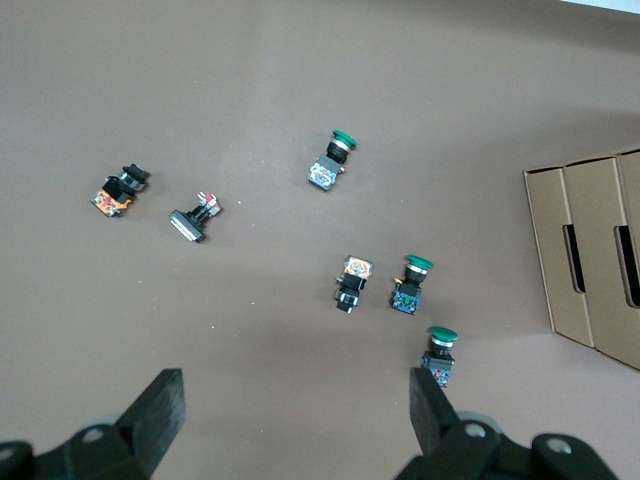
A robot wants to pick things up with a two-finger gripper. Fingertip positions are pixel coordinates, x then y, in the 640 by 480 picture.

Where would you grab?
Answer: [[390, 276], [426, 288]]

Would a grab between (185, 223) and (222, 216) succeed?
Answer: No

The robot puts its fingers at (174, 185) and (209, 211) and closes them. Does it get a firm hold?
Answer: No

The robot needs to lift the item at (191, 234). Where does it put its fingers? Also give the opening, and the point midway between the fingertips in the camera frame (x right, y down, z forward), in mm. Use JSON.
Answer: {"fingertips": [[177, 197], [213, 245]], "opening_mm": 82, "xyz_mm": [-175, -28, 535]}

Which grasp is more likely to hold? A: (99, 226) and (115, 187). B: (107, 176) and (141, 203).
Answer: B

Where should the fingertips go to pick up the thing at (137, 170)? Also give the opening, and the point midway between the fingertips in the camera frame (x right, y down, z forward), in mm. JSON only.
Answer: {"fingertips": [[101, 173], [146, 205]], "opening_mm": 76, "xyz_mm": [-273, -72, 531]}

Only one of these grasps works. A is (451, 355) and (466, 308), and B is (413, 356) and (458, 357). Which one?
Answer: B

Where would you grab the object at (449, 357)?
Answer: [[420, 345], [457, 355]]

